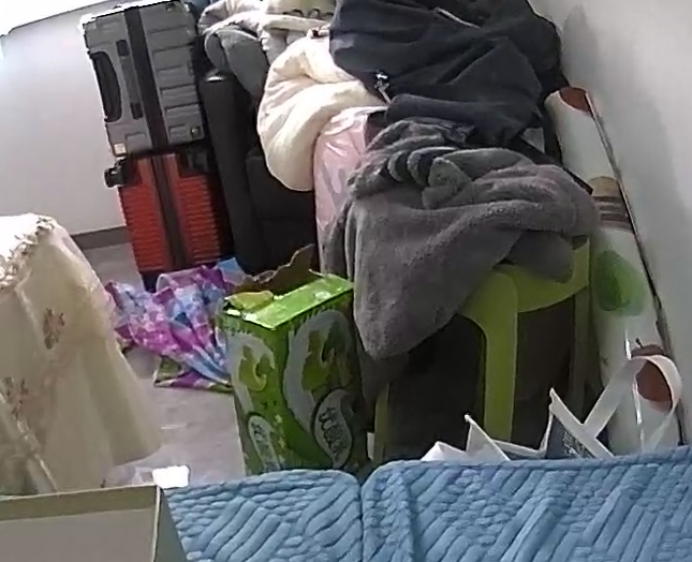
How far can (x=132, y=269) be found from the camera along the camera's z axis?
2.151 m

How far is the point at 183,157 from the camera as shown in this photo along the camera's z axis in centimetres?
166.9

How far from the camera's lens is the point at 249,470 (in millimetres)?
1053

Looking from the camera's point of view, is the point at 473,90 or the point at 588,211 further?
the point at 473,90

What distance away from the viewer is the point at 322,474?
19.88 inches

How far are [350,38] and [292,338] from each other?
0.570m

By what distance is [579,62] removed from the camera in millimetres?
1092

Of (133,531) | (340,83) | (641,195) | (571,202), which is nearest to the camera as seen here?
(133,531)

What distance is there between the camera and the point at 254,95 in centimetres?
154.0

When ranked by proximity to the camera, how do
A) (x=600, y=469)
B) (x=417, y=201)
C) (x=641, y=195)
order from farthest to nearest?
1. (x=641, y=195)
2. (x=417, y=201)
3. (x=600, y=469)

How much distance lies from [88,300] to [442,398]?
560 millimetres

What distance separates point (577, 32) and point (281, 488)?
97.5 cm

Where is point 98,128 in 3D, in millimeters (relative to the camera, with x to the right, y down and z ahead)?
(-858, -591, 2237)

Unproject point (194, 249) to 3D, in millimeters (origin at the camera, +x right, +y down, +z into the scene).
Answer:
(-404, -93, 1763)

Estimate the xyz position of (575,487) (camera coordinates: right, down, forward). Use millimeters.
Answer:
(184, 151, 479)

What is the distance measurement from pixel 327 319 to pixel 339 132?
0.373 metres

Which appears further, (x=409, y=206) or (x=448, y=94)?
(x=448, y=94)

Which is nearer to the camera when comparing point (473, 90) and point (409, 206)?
point (409, 206)

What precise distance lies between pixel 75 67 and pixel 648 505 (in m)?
2.240

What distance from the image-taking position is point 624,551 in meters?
0.418

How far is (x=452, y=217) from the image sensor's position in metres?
0.781

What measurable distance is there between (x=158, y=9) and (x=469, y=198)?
111.5 centimetres

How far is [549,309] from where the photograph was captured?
0.866 meters
